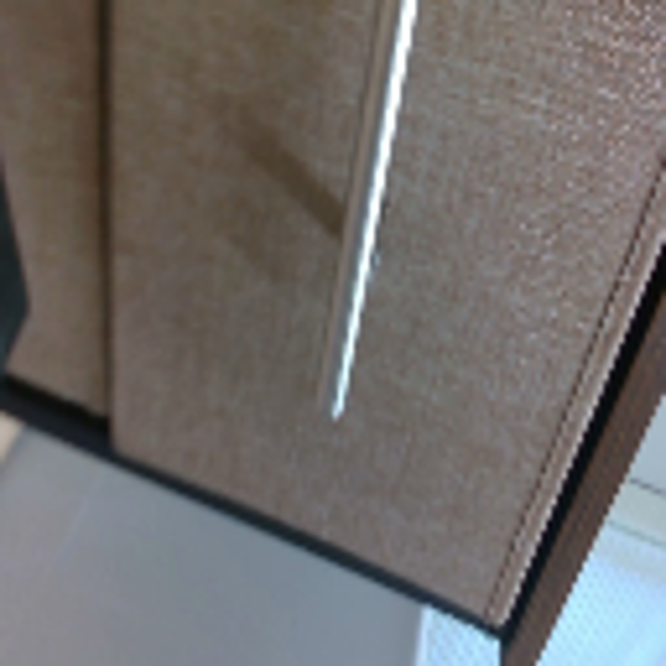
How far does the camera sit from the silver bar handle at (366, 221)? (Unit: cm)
21.7
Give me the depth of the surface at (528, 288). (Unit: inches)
9.5
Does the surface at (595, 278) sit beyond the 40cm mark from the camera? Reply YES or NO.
NO
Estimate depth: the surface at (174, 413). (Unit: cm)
31.4
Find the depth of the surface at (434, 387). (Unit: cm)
27.0
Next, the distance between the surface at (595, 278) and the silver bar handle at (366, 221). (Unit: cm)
8.6
